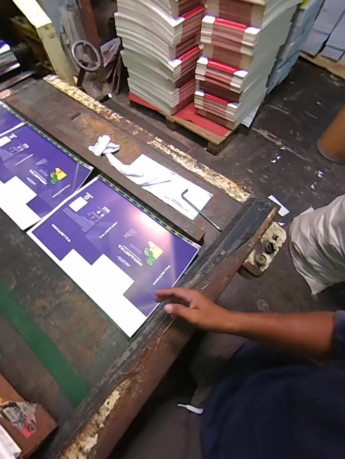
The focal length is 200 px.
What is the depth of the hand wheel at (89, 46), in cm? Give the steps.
Edge pixels: (76, 40), (96, 70)
Real size ≈ 16.7 cm
Apparent size = √((96 - 76)² + (70 - 40)²) = 36 px
Distance = focal length · real size / apparent size = 200 · 16.7 / 36 = 92.8 cm
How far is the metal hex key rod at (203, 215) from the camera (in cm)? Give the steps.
Edge pixels: (185, 189), (220, 232)
Real size ≈ 17.7 cm
Apparent size = √((220 - 185)² + (232 - 189)²) = 55 px
Distance = focal length · real size / apparent size = 200 · 17.7 / 55 = 64.4 cm
